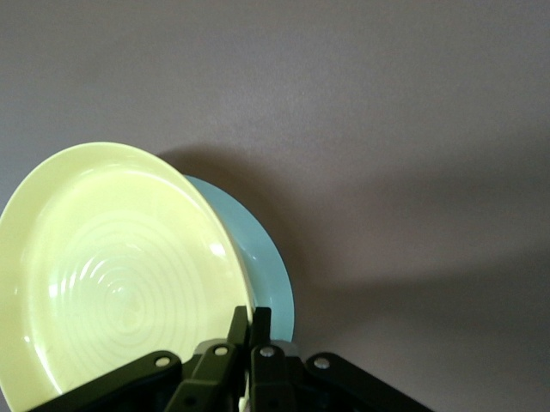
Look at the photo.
Is it point 192,85 or point 525,154 that's farther from the camera? point 192,85
Tell me the distance between point 168,272 and point 223,231. Answer in inches. 2.2
depth of point 325,306
Answer in inches. 8.4
Tell me how far into the scene point 223,231 sits, measured from the camera. Answer in inches. 6.3
